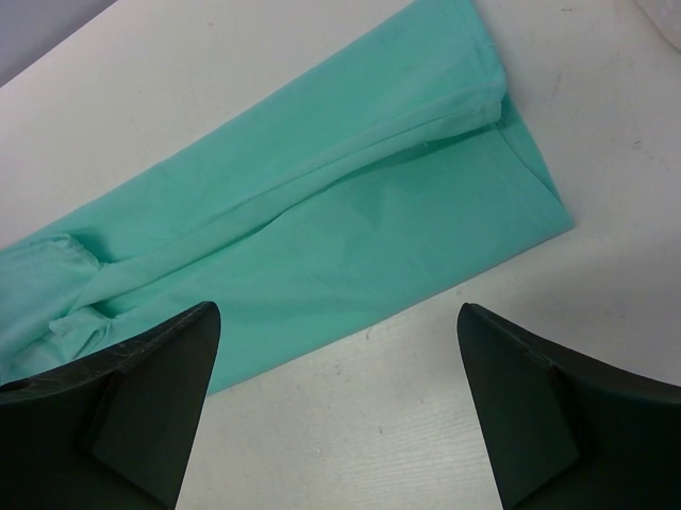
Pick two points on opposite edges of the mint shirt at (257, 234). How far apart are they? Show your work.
True span: about 21.3 cm
Opposite edges: (208, 134), (314, 349)
Span in pixels = sqrt((314 - 208)^2 + (349 - 134)^2) = 240 px
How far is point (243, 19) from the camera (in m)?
0.377
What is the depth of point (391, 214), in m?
0.311
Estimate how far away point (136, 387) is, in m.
0.091
